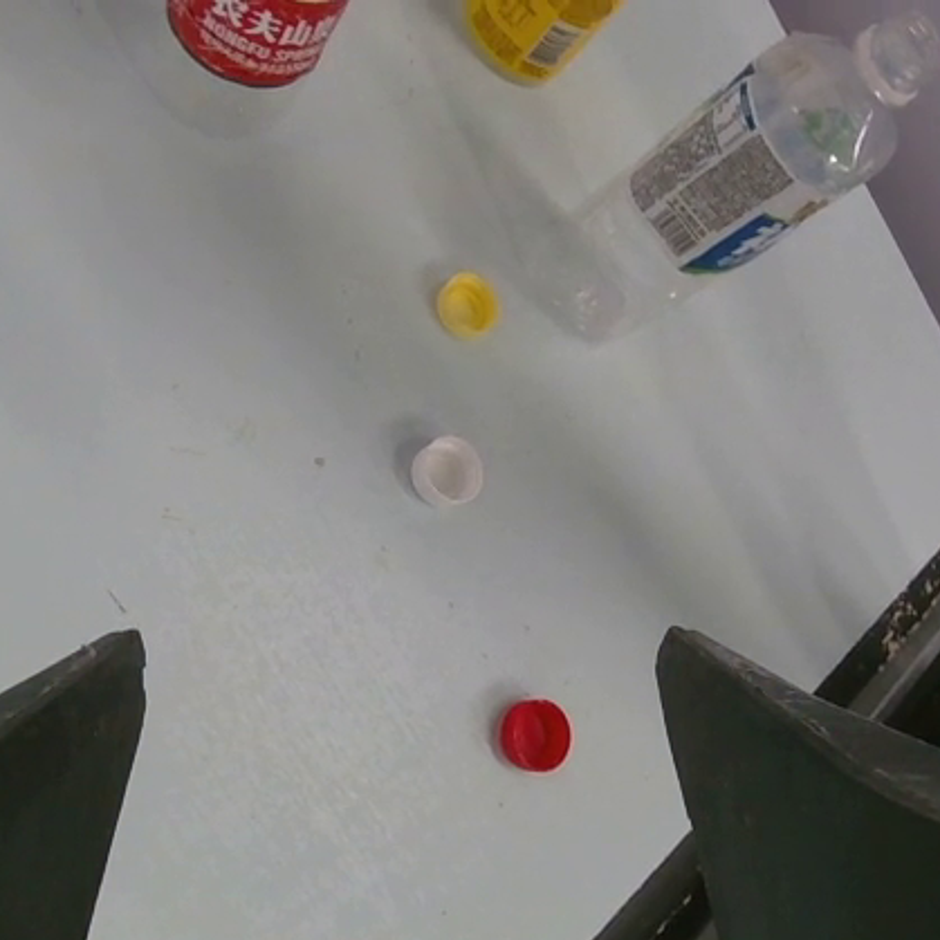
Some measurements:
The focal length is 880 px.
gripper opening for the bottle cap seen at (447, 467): 4 cm.
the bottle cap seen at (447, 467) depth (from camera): 41 cm.
